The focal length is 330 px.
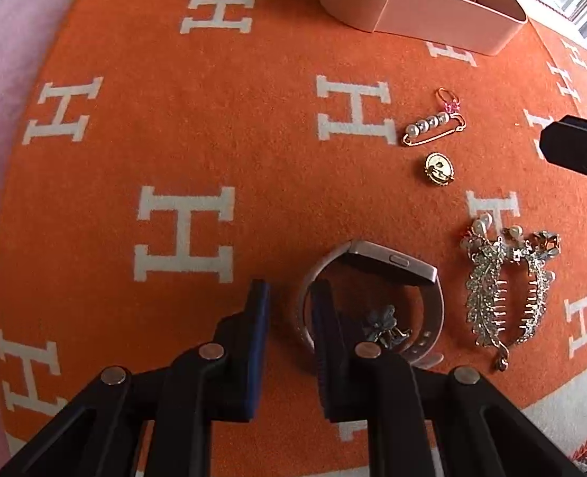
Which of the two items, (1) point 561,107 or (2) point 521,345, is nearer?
(2) point 521,345

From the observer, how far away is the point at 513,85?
7.94 inches

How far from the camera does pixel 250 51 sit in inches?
6.61

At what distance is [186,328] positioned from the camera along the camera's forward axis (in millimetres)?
132

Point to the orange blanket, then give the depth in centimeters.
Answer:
[194,121], 15.3 centimeters

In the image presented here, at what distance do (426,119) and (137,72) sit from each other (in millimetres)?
172

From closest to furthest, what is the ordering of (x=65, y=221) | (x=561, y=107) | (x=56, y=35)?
(x=65, y=221)
(x=56, y=35)
(x=561, y=107)

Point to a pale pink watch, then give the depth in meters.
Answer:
(385, 269), 0.136 meters

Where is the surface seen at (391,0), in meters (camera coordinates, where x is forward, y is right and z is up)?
(0.158, 0.063, 0.148)

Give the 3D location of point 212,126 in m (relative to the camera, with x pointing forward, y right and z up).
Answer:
(0.154, -0.041, 0.056)

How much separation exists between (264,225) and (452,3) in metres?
0.191

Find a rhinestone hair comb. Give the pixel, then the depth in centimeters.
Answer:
[506, 285], 15.8 centimeters

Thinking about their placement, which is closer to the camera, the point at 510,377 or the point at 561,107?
the point at 510,377

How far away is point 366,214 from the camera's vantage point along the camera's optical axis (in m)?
0.156

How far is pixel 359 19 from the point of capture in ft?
0.582

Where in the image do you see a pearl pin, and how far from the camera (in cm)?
[432, 124], 16.9 cm

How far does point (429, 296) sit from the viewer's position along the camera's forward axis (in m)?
0.140

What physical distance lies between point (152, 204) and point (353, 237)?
96mm

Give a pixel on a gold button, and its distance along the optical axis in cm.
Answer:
(439, 170), 16.3 cm

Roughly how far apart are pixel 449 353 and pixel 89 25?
0.304m

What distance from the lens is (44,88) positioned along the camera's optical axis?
0.143 m

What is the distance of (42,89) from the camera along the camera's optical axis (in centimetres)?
14.3
